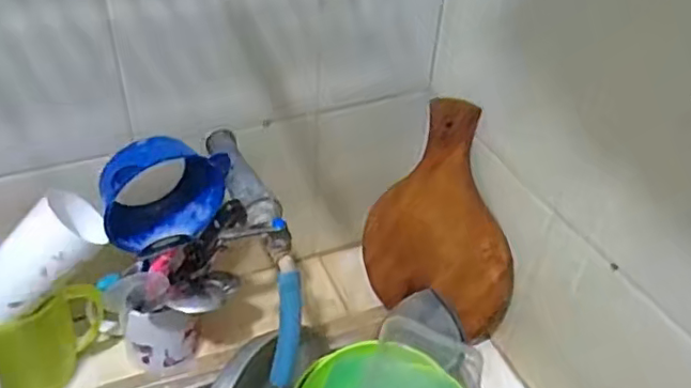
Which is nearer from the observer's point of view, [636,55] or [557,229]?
[636,55]

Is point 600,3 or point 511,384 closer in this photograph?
point 600,3

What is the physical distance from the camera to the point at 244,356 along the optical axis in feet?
1.98

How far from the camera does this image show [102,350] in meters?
0.71

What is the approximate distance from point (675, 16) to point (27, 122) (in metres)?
0.54

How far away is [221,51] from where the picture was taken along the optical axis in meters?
0.61

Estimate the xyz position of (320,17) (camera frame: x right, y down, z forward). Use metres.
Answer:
(-0.025, -0.176, 0.632)

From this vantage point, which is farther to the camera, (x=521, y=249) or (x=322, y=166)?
(x=322, y=166)

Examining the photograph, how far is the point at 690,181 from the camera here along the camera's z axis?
45.1 cm

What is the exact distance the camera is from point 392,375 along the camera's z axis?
62.0cm

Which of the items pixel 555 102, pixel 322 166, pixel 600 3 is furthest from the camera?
pixel 322 166

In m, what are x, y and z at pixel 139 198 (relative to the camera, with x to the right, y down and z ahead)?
(-0.193, 0.004, 0.591)

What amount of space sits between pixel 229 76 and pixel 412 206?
0.24 metres

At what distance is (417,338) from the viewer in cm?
70.0

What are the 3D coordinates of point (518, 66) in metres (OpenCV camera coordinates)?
(0.159, -0.117, 0.587)

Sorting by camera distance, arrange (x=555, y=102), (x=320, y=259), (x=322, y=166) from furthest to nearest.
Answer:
(x=320, y=259) → (x=322, y=166) → (x=555, y=102)

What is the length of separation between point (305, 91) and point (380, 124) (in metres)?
0.12

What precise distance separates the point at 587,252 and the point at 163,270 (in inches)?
15.14

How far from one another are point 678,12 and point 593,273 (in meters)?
0.23

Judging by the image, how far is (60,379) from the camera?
0.67 metres

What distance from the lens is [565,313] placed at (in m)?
0.61

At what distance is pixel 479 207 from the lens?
2.218 ft

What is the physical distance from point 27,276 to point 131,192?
0.12m
